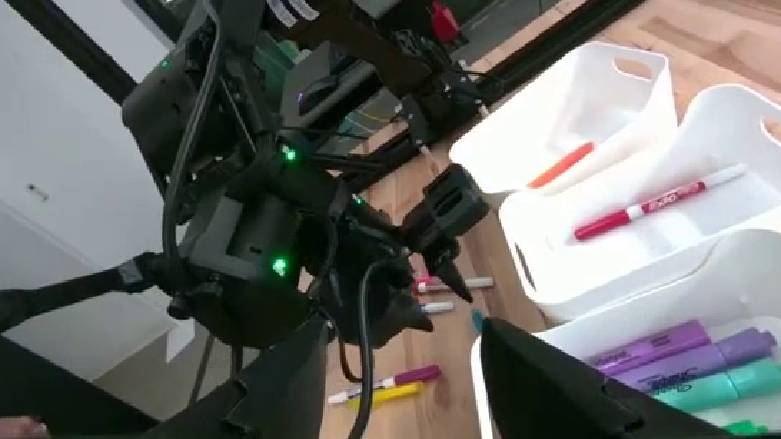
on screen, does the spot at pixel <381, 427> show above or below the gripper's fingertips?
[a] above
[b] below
[b] below
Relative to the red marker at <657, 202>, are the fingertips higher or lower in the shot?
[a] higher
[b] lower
[b] lower
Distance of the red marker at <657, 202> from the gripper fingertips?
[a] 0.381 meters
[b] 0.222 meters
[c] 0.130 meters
[a] 0.381 meters
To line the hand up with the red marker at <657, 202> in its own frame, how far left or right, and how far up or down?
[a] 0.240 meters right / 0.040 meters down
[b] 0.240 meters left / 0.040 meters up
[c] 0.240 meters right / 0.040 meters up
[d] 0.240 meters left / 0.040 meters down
[a] 0.240 meters right / 0.040 meters down
